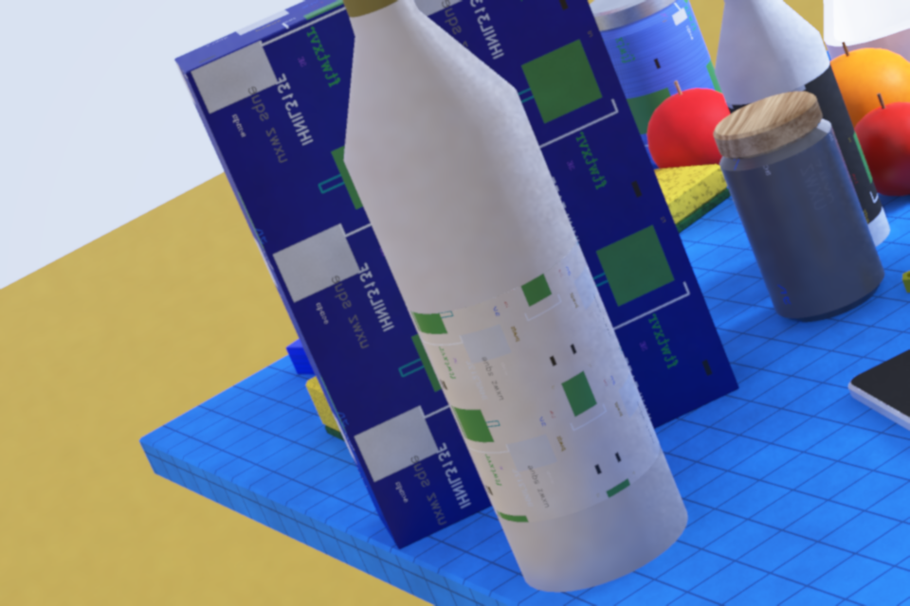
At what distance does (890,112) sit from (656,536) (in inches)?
17.00

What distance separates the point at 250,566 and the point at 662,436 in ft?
7.640

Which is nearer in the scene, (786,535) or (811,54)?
(786,535)

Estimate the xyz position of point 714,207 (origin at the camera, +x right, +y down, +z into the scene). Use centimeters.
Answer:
(17.6, -6.5, 164.1)

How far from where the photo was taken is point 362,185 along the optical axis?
1.128 metres

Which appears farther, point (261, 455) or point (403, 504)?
point (261, 455)

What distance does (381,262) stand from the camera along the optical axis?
126.8 centimetres

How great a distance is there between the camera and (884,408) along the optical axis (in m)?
1.212

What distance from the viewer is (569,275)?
3.739ft

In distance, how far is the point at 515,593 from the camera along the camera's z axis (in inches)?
47.18

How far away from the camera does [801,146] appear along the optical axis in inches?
52.73

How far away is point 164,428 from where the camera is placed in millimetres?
1669

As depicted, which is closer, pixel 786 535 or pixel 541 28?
pixel 786 535

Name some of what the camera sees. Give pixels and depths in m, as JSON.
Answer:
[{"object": "jar", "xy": [798, 207], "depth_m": 1.346}]

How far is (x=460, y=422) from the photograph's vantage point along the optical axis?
1171mm

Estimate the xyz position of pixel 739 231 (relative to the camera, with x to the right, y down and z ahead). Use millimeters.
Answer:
(186, -47, 1576)

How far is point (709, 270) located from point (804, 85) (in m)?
0.162

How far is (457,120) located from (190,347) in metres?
3.716
